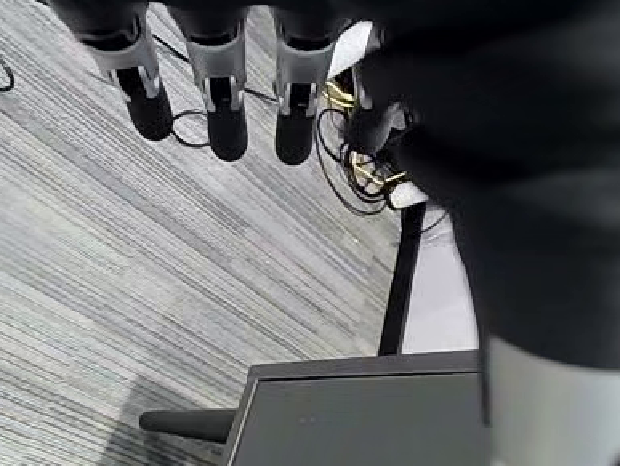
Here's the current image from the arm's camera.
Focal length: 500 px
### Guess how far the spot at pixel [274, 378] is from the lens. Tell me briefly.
The depth of the spot at pixel [274, 378] is 46.2 cm.

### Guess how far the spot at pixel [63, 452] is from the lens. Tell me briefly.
The depth of the spot at pixel [63, 452] is 53.1 cm.

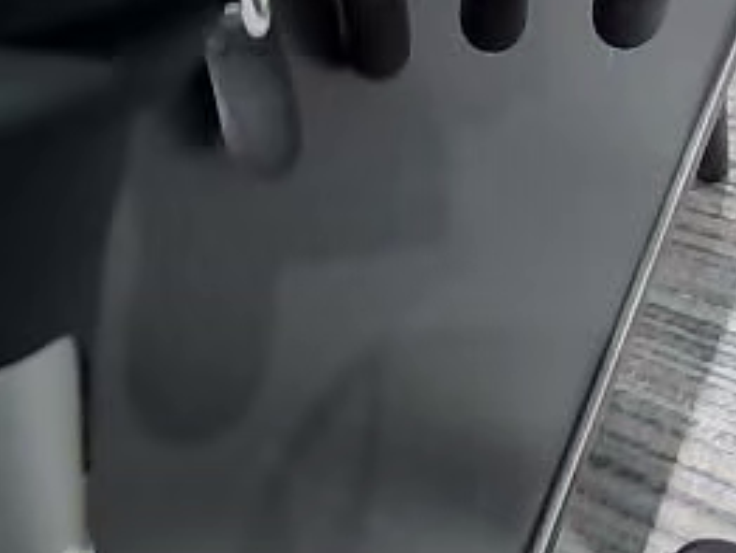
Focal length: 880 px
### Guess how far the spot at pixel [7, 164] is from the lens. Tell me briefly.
The depth of the spot at pixel [7, 164] is 6.5 cm.

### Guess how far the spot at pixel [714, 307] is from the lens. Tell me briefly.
The depth of the spot at pixel [714, 307] is 60.2 cm.

